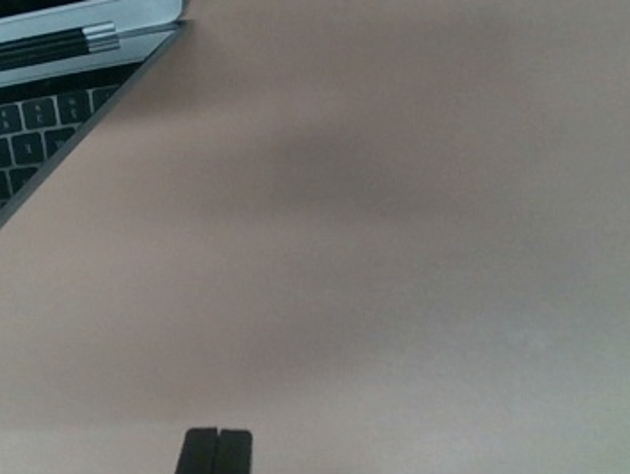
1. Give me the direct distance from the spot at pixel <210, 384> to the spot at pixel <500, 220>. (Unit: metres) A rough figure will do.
0.20 m
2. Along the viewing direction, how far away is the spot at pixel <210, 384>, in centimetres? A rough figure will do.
43 cm
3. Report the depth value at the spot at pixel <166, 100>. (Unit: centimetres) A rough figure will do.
32 cm
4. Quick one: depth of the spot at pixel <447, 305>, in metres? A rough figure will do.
0.38 m
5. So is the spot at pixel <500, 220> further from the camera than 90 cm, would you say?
nope
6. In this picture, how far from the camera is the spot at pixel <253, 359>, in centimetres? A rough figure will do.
41 cm
